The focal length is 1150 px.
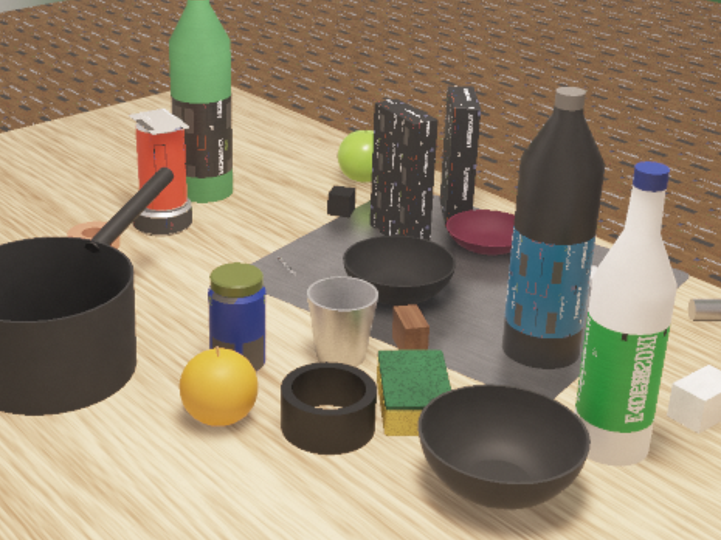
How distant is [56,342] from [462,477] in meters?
0.431

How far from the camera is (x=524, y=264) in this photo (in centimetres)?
127.3

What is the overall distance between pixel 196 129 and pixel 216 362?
562 mm

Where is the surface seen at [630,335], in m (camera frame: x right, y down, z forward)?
(0.249, 0.061, 1.096)

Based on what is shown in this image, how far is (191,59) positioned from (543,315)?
24.80 inches

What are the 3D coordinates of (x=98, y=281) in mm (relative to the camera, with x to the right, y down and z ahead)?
(-306, 14, 1329)

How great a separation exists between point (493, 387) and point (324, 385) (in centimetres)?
17.8

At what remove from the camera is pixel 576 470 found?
1.060 metres

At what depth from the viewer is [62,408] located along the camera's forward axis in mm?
1200

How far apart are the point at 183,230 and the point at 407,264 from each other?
1.064 feet

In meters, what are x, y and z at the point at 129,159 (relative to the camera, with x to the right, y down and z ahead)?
(-0.372, -0.179, 1.832)

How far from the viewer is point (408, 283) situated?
1.479 meters

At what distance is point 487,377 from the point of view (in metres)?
1.297

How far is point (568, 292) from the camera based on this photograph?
1.274 m

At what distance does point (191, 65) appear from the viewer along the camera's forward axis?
1.592 m

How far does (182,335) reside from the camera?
1.352m

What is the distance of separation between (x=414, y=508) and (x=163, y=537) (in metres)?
0.236

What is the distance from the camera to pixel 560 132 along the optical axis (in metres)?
1.212
